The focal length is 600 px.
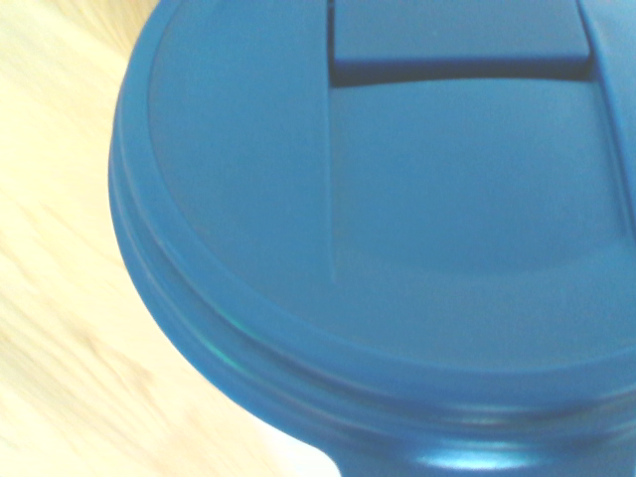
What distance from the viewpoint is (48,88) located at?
0.375m

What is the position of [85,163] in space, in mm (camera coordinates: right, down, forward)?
(-144, -43, 374)

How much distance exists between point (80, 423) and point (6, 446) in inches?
1.74

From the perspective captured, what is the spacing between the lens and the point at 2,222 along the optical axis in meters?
0.366

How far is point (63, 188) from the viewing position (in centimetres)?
37.1

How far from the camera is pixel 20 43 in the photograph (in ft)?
1.233

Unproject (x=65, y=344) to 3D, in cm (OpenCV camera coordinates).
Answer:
(-15.3, 6.7, 36.5)

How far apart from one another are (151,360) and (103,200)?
10.2cm

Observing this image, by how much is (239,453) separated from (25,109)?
0.816 ft

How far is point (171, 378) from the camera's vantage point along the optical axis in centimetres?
37.0

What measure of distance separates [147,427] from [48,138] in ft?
0.613

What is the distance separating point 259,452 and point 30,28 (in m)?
0.299

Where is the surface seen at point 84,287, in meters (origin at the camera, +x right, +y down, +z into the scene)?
(-0.142, 0.033, 0.368)

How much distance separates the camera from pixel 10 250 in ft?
1.200

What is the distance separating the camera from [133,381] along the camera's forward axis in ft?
1.208

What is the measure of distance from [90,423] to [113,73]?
216 millimetres

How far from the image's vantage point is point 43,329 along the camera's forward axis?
0.364m

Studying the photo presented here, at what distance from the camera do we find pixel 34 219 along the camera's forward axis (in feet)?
1.209
